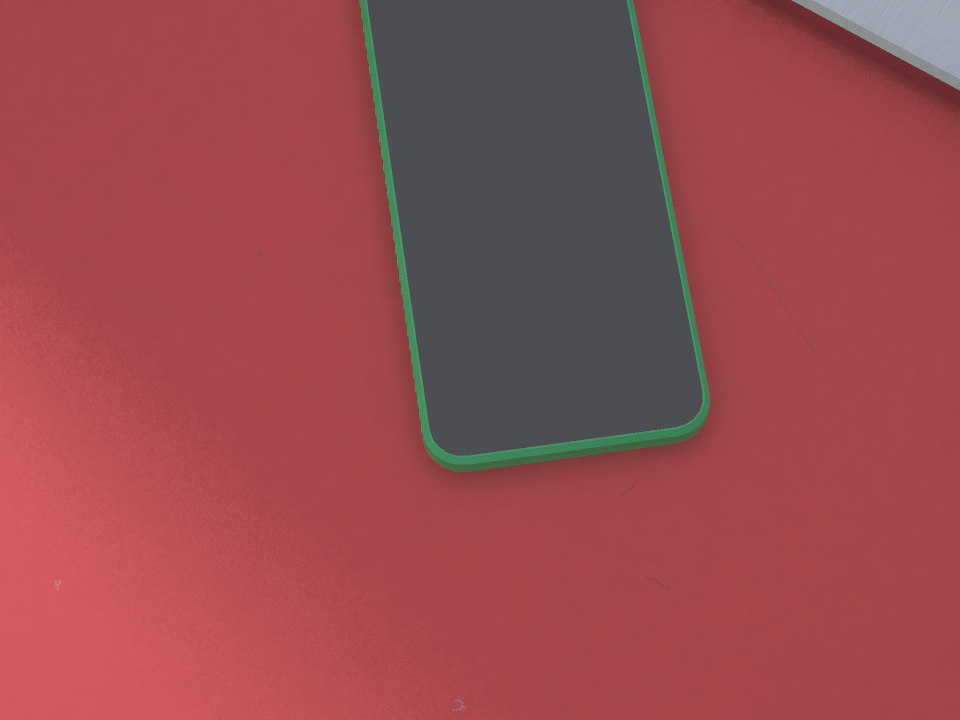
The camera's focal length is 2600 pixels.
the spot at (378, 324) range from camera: 70.8 cm
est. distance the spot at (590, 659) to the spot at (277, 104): 18.4 cm
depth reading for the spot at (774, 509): 68.5 cm
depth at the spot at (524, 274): 70.4 cm
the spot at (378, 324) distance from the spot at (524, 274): 4.2 cm
